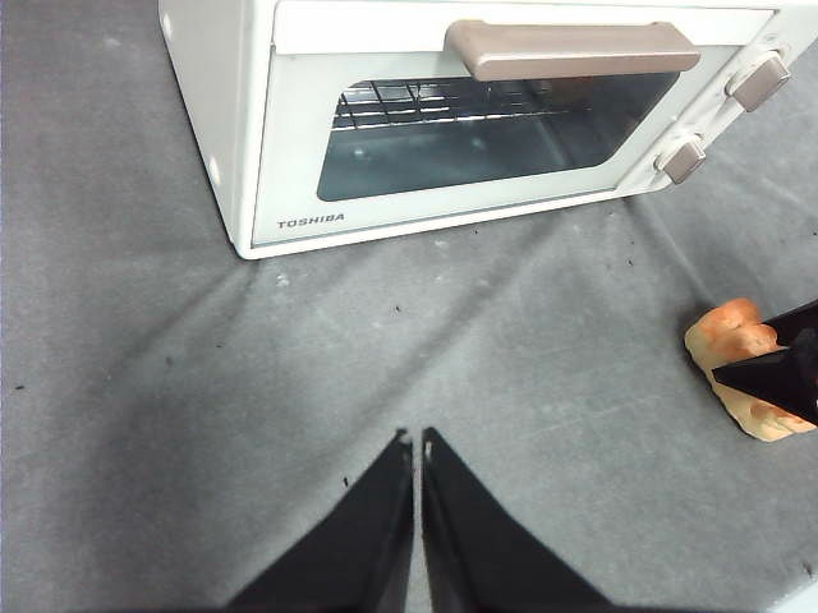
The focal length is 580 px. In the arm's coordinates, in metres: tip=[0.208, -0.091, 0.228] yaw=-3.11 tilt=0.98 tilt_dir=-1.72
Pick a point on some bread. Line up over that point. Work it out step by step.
Bread: pixel (731, 332)
Where the gripper would land: (313, 582)
Gap right in the picture ≈ 0.278 m
Gap up in the picture ≈ 0.168 m
Picture right, in the arm's axes = (cos(yaw), sin(yaw)) = (cos(-3.11), sin(-3.11)) = (-1.000, -0.032)
Picture up, in the arm's axes = (-sin(yaw), cos(yaw)) = (0.032, -1.000)
Move = gap right × picture right + gap up × picture up = 0.278 × (-1.000, -0.032) + 0.168 × (0.032, -1.000) = (-0.273, -0.177) m
New position = tip + move = (0.208, -0.091) + (-0.273, -0.177) = (-0.065, -0.268) m
Distance to move = √((-0.273)² + (-0.177)²) = 0.325 m
Already lined up (within 0.02 m)? 0.325 ≥ 0.02, so no
